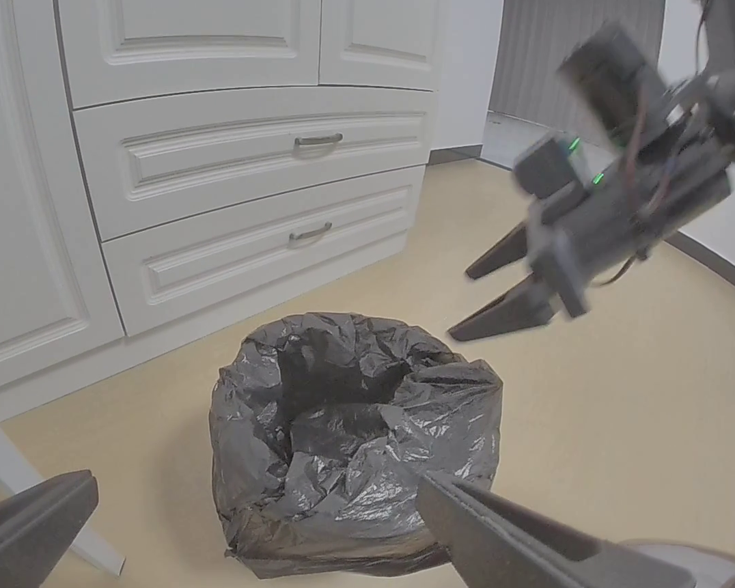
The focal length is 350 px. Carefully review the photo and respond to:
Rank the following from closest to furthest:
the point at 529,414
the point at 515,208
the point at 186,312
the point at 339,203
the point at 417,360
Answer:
the point at 417,360 < the point at 186,312 < the point at 529,414 < the point at 339,203 < the point at 515,208

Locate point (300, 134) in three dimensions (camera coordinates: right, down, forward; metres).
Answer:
(-0.103, -0.275, 0.574)

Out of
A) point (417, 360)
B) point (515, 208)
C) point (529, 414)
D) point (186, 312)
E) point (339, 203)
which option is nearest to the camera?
point (417, 360)

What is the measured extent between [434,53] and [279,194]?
518 millimetres

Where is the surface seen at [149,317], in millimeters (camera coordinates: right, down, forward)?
(-356, 38, 508)

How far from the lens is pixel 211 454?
45.0 centimetres

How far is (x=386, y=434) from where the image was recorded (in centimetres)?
26.9

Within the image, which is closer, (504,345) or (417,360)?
(417,360)

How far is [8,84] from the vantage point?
21.4 cm

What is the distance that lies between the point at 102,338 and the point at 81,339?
3.6 cm

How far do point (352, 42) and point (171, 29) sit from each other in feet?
1.10

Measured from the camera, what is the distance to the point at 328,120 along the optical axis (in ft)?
1.99

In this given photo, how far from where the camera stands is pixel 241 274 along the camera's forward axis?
626 millimetres

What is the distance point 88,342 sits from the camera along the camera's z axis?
1.420 ft

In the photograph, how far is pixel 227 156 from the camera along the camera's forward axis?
485 millimetres

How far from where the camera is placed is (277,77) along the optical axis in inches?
19.23

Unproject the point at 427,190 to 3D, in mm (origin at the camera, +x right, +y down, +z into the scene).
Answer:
(284, -466, 1636)

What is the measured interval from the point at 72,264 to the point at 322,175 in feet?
1.53

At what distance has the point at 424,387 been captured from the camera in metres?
0.32

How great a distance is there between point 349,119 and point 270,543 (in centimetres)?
67.0

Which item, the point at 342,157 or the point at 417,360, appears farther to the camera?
the point at 342,157

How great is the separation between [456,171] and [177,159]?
1877mm

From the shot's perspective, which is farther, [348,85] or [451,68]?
[451,68]
